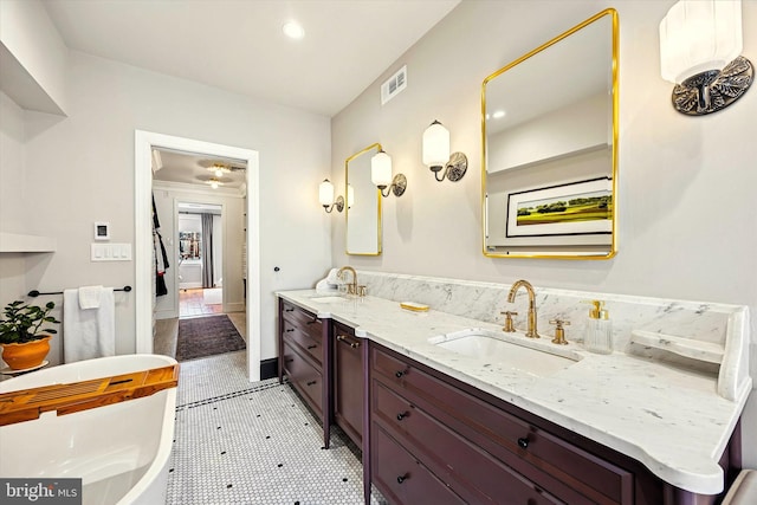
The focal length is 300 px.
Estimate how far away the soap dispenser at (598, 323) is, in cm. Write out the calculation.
Edge pixels: (598, 300), (598, 353)
Actual size ≈ 19.5 cm
Size in pixels = 353 - 300 = 53 px
Depth = focal length * actual size / size in pixels = 300 * 19.5 / 53 = 110.4 cm
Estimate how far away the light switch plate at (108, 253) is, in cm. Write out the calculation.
Edge pixels: (90, 252), (132, 252)
Actual size ≈ 31.9 cm
Size in pixels = 132 - 90 = 42 px
Depth = focal length * actual size / size in pixels = 300 * 31.9 / 42 = 227.9 cm
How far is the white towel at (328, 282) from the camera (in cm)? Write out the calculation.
Edge pixels: (315, 284), (340, 284)
Actual size ≈ 24.2 cm
Size in pixels = 340 - 315 = 25 px
Depth = focal length * actual size / size in pixels = 300 * 24.2 / 25 = 290.4 cm
